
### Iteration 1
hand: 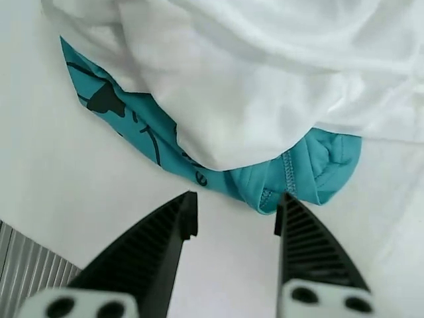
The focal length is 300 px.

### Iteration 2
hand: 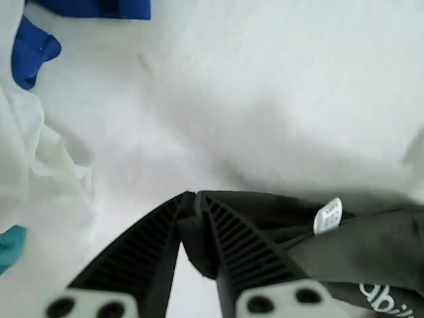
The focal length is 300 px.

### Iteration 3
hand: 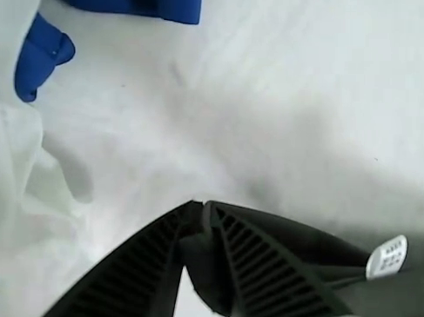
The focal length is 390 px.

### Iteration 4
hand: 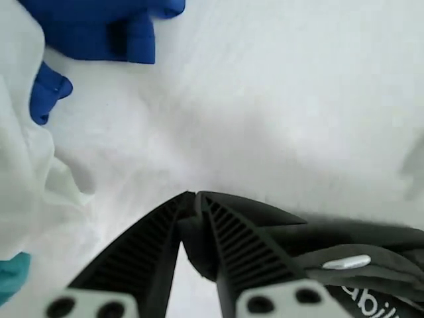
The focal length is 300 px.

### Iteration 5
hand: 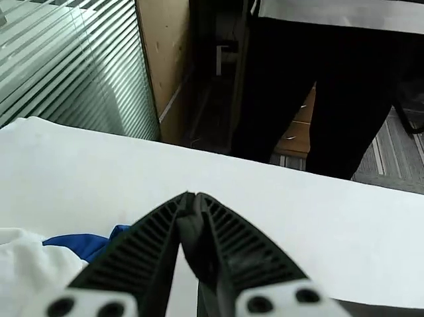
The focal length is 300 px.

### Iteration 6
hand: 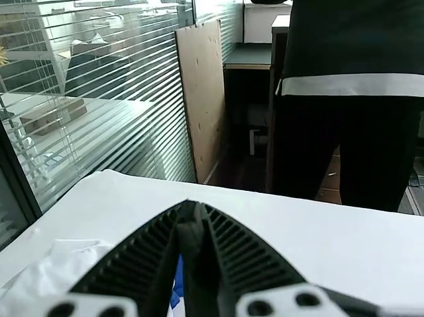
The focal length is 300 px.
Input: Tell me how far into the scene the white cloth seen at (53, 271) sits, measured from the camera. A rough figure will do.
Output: Around 43 centimetres.
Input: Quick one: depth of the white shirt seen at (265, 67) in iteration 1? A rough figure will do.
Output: Around 18 centimetres.
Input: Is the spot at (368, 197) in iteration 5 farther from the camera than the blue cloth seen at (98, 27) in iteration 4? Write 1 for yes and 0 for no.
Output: 1
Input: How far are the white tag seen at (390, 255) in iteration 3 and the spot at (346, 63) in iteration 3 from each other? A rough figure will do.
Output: Around 8 centimetres.
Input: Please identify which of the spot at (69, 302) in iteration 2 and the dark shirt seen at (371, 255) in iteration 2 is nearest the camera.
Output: The spot at (69, 302) in iteration 2.
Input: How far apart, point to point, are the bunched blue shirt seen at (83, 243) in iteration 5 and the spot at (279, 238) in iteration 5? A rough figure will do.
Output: Around 27 centimetres.
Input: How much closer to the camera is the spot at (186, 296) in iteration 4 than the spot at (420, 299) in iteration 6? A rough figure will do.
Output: 19 centimetres.
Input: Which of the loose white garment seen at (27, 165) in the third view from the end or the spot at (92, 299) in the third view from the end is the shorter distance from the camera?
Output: The spot at (92, 299) in the third view from the end.
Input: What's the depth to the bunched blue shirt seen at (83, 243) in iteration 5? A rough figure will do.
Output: Around 40 centimetres.
